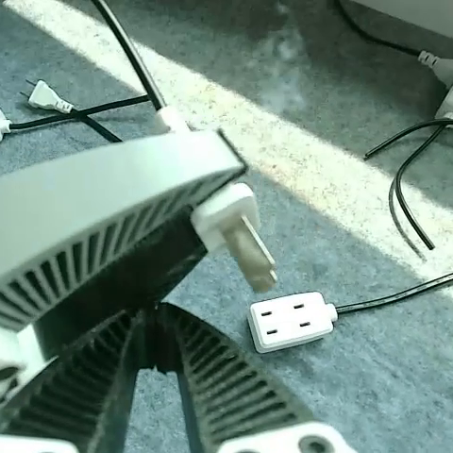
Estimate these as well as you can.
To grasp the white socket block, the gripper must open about 3.1 cm.
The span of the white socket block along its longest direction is 5.9 cm.
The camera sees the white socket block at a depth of 27.0 cm.
